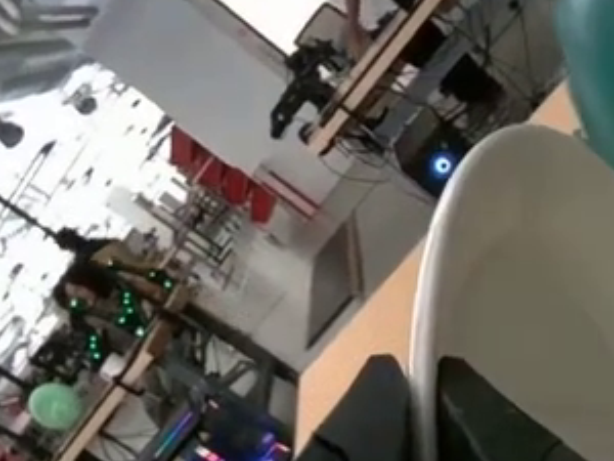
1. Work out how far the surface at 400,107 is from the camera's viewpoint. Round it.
3.2 m
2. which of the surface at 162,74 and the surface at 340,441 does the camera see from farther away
the surface at 162,74
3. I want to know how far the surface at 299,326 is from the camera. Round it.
4.5 m
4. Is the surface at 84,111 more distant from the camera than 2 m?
yes
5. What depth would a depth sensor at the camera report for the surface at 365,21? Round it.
3.6 m
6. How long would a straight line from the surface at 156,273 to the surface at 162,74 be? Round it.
2.1 m
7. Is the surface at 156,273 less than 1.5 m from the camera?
no
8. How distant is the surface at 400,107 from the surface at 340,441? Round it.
3.2 m
